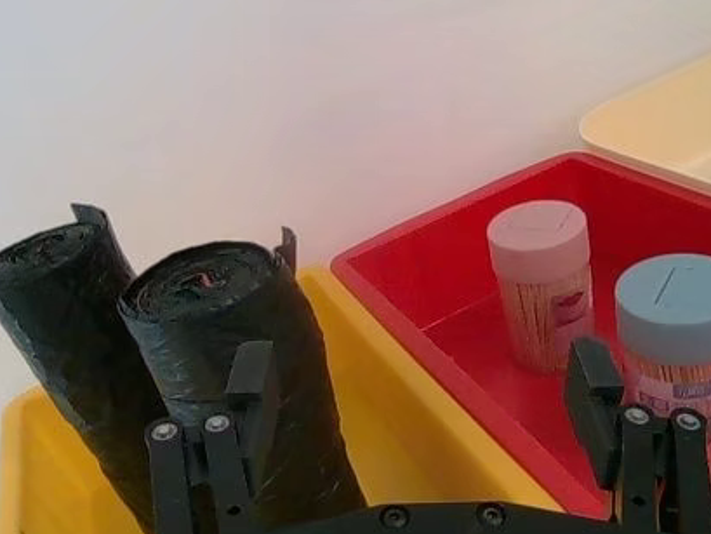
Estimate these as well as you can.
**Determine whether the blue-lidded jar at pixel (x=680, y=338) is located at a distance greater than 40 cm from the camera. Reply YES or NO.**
NO

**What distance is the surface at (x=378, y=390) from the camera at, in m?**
Its depth is about 0.344 m.

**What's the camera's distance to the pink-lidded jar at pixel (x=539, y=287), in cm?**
About 33.1 cm.

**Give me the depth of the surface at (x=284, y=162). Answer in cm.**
Estimated at 44.8 cm.

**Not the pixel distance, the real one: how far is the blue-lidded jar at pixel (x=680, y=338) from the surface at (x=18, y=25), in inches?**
Best guess: 13.9 in.

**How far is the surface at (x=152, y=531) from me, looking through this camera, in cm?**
30.3 cm from the camera.

